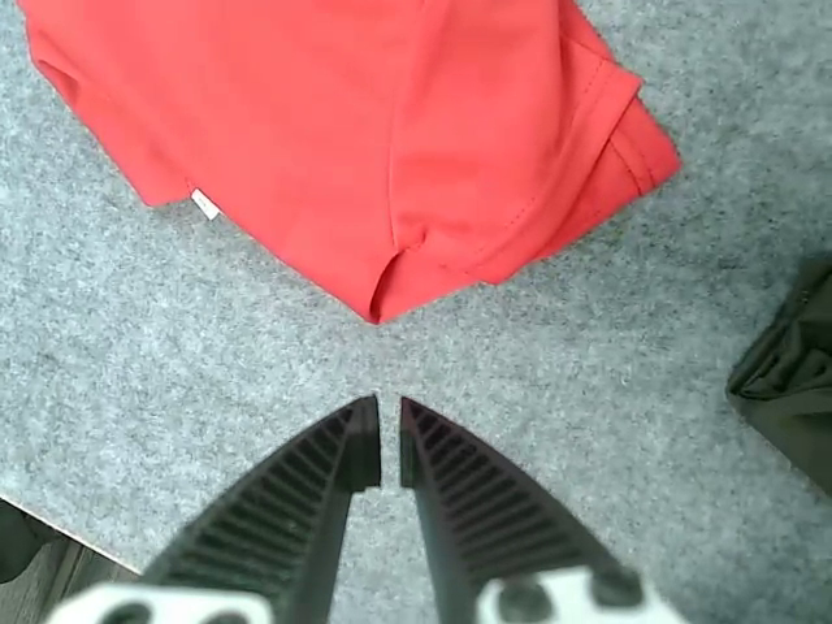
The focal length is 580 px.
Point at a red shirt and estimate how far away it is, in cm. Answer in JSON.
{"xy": [350, 129], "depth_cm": 20.5}
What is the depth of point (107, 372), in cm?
27.4
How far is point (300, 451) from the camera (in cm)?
11.1
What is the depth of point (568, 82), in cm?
21.8
